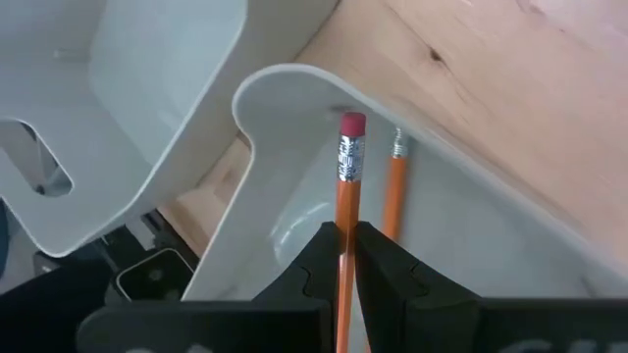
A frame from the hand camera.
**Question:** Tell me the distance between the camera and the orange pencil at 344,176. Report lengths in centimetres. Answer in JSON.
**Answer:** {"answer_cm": 10.1}

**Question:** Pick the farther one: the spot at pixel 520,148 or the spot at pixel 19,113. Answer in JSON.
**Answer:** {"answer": "spot at pixel 19,113"}

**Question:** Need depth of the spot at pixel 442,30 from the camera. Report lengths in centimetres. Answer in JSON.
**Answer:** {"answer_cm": 13.1}

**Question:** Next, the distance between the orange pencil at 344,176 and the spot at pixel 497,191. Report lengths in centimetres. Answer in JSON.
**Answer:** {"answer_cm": 7.4}

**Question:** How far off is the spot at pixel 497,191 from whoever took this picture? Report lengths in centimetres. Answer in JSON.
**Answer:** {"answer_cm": 13.3}

